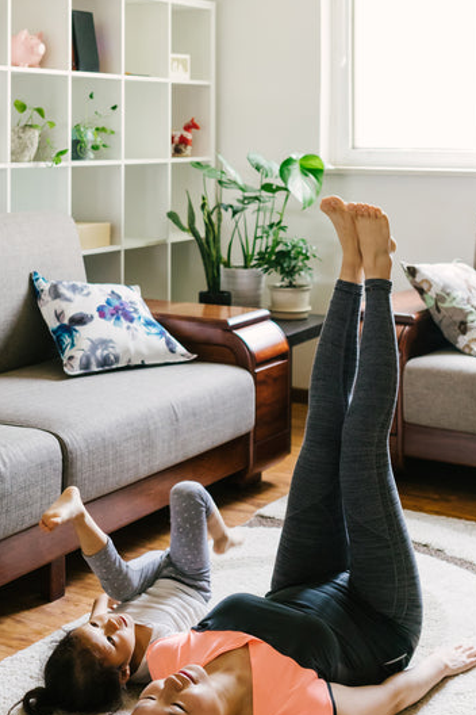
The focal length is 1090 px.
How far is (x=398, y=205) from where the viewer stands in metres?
4.60

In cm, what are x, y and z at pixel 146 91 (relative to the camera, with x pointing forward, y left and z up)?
(460, 38, 111)

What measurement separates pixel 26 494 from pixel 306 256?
87.4 inches

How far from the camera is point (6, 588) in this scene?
2.75 metres

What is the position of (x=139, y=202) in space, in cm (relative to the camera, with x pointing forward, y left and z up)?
(476, 43, 67)

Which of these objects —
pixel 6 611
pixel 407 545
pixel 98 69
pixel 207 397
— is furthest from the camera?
pixel 98 69

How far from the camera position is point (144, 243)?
451 centimetres

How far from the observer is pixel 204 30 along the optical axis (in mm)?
4850

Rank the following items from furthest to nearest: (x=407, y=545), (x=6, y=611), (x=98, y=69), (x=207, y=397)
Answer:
(x=98, y=69)
(x=207, y=397)
(x=6, y=611)
(x=407, y=545)

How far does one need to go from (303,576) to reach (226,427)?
3.61 feet

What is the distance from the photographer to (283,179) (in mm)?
4445

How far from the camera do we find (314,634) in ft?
6.40

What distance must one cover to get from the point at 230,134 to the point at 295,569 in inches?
121

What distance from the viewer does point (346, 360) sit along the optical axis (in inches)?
89.4

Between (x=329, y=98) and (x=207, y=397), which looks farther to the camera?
(x=329, y=98)

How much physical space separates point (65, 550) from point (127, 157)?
8.17 ft

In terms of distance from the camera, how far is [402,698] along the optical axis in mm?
2065

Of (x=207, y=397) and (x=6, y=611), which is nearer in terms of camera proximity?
(x=6, y=611)

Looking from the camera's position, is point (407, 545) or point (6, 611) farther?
point (6, 611)

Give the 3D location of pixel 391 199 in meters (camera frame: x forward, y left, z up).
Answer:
(4.62, -0.64, 0.66)

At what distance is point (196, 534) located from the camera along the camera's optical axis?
240 cm

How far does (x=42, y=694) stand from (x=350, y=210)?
3.75 ft

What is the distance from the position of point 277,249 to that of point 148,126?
2.54 feet
